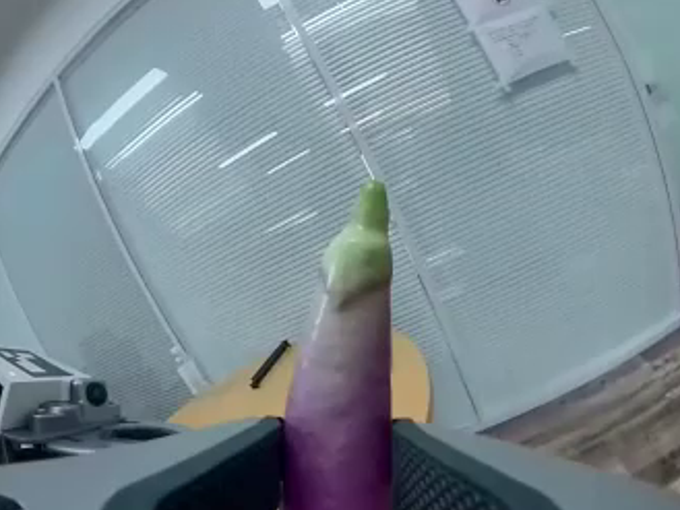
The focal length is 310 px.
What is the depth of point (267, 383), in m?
0.924
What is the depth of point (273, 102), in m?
1.019
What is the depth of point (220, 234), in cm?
116.1
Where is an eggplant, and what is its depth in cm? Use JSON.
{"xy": [346, 449], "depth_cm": 9.8}
